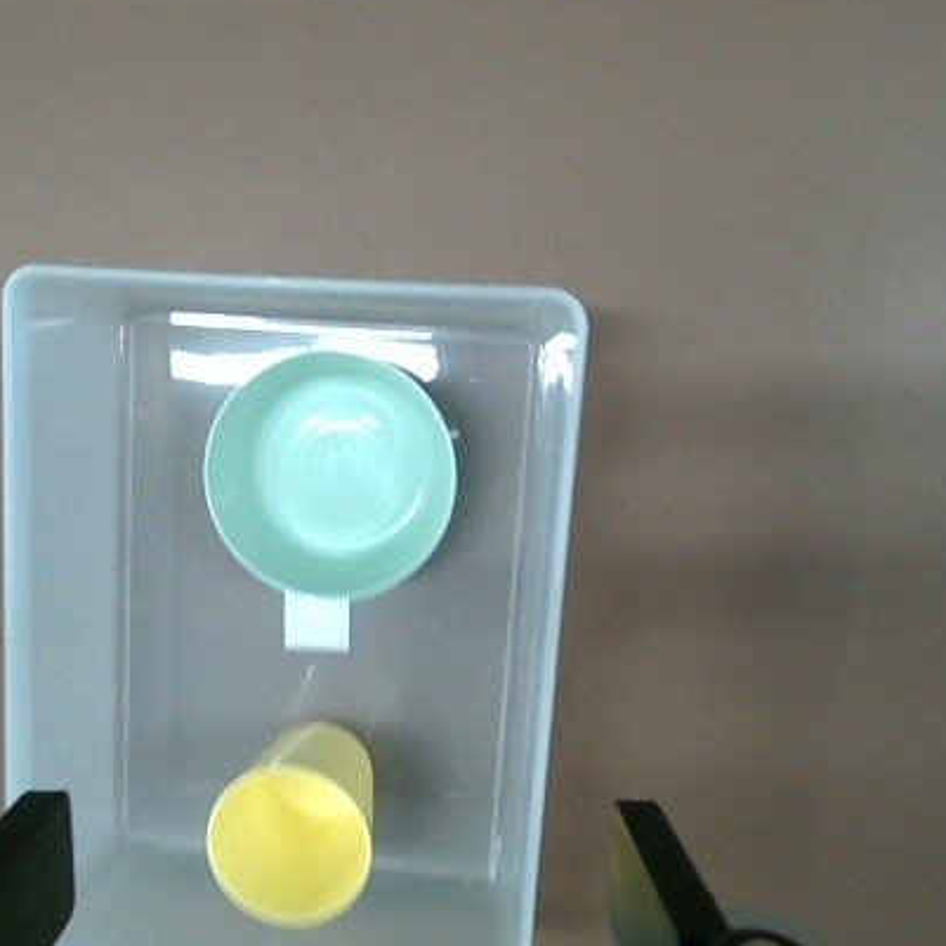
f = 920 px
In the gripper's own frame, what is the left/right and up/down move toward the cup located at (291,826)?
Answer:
To center the cup located at (291,826) on the tool axis, the gripper moves 4.6 centimeters left and 12.7 centimeters down.
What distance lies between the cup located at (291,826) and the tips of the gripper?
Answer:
The distance from the fingertips to the cup located at (291,826) is 32.0 centimeters.
